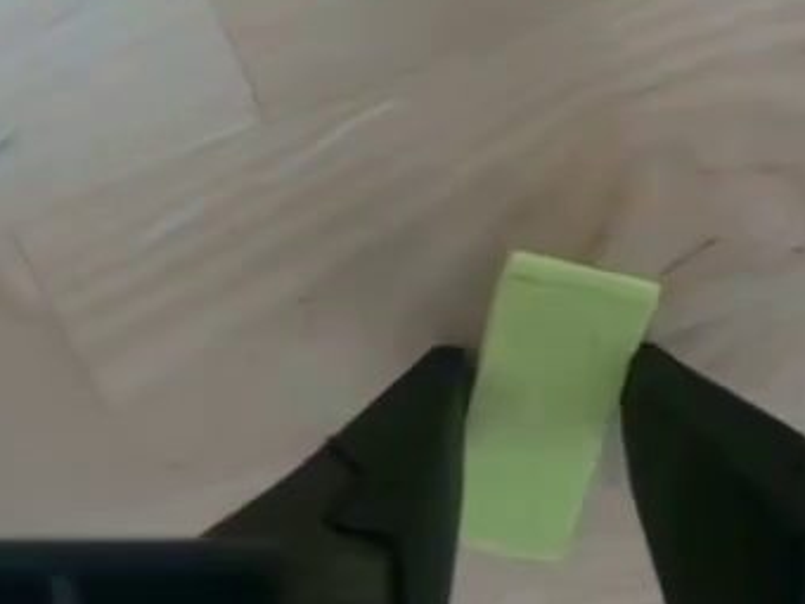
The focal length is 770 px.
Estimate depth: the green eraser at (571, 311). Answer in inches. Format: JSON
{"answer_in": 3.6}
teleop here, will the green eraser at (571, 311) fit between the pads at 1.4 inches open? Format: JSON
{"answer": true}
